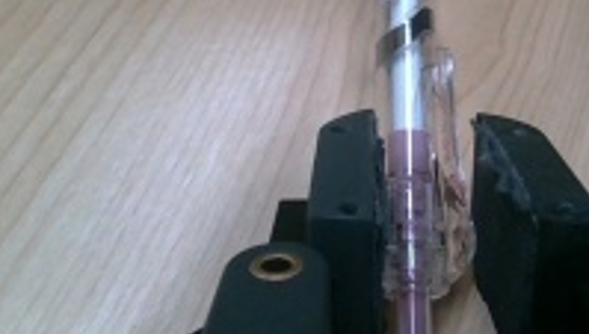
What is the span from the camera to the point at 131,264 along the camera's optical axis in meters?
0.106

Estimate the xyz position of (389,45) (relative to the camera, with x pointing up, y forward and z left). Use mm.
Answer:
(22, 114, -17)

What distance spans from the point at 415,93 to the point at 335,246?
0.042 m

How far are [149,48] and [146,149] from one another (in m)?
0.022

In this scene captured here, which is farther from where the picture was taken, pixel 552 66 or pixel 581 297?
pixel 552 66

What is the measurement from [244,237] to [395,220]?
0.091 ft

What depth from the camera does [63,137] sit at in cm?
11.7

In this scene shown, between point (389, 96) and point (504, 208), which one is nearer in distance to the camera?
point (504, 208)

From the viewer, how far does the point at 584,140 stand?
0.120 m

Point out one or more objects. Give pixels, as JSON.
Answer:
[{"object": "clear pen", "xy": [406, 54]}]

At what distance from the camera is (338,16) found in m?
0.132

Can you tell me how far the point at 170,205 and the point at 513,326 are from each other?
61 millimetres

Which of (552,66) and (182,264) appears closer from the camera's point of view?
(182,264)

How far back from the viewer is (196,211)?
0.363ft

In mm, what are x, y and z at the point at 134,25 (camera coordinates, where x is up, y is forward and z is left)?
(28, 129, 31)

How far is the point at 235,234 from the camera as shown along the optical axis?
10.9 centimetres

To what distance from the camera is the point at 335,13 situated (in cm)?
13.2

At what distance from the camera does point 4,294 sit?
0.340 ft
